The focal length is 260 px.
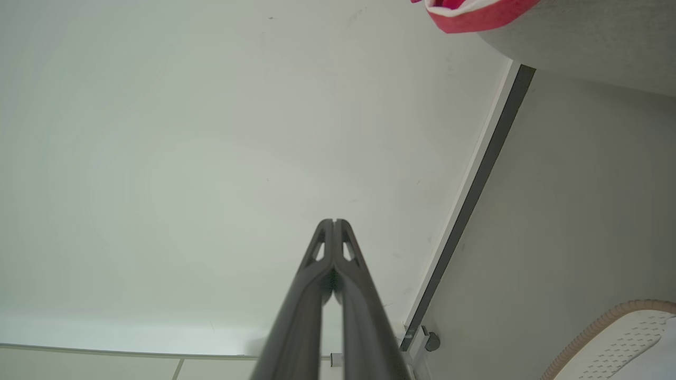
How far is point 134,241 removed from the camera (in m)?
0.764

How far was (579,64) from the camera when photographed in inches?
8.96

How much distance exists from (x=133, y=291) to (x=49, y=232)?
0.303 metres

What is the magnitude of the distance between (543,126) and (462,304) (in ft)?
1.760

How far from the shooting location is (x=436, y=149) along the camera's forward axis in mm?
656

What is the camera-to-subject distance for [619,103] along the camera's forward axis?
390 mm

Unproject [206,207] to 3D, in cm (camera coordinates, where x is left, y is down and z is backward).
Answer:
(35.8, -1.0, -71.4)

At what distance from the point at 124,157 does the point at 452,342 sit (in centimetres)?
108.1

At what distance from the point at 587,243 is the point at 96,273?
1305 millimetres

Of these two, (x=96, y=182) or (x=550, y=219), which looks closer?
(x=550, y=219)

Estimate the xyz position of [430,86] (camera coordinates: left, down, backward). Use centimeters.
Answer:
(-21.1, -27.9, -57.3)

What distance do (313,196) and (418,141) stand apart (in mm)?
306

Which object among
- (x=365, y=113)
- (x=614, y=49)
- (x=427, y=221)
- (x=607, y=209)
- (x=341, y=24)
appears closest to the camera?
(x=614, y=49)

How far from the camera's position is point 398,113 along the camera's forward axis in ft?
1.979

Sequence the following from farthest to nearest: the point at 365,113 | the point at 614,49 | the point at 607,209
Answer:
the point at 365,113 → the point at 607,209 → the point at 614,49

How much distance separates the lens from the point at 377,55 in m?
0.535

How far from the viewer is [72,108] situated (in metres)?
0.552

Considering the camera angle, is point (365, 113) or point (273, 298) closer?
point (365, 113)

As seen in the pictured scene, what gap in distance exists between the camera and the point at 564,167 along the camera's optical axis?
0.491 metres

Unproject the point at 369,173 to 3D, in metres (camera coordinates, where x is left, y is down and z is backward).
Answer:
(-0.089, -0.097, -0.685)

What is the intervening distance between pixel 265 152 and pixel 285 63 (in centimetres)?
20.4

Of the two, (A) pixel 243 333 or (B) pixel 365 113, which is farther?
(A) pixel 243 333

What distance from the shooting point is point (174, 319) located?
97.2cm
